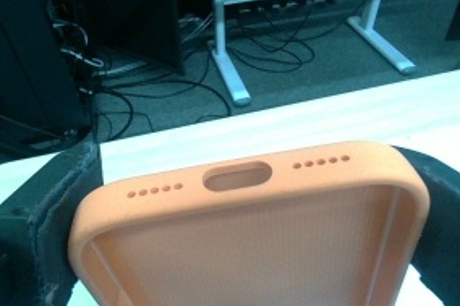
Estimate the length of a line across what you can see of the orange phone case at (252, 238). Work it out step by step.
True span ≈ 7.0 cm
Edge pixels: (70, 238), (417, 238)
Apparent span = 417 − 70 = 347 px
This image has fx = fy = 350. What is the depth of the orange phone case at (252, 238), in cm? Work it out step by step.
Distance = focal length × true span / apparent span = 350 × 7.0 / 347 = 7.1 cm
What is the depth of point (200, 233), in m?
0.072
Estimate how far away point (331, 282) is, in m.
0.085
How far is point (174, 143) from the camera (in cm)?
36.5
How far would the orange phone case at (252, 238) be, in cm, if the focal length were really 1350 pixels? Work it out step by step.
Distance = focal length × true span / apparent span = 1350 × 7.0 / 347 = 27.2 cm
